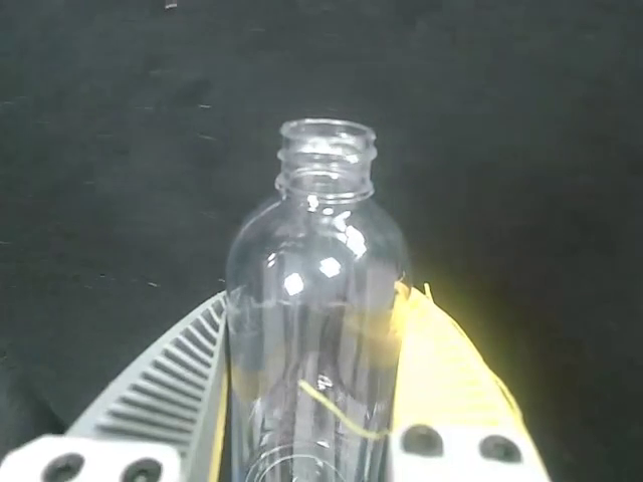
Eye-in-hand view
I want to know how far the point at column 490, row 61 is from the camera.

roughly 6.6 inches

Say how far the point at column 486, row 194 is from the point at column 510, row 202.

roughly 0.4 inches

More than 3 inches between the camera and the point at column 146, row 341?

yes

I want to know how far the point at column 636, row 347 is from the camera.

roughly 7.4 inches

How far does the camera sit from the point at column 486, row 194?

roughly 7.0 inches

What's the distance to the point at column 510, row 202 from the camera position?

roughly 7.0 inches

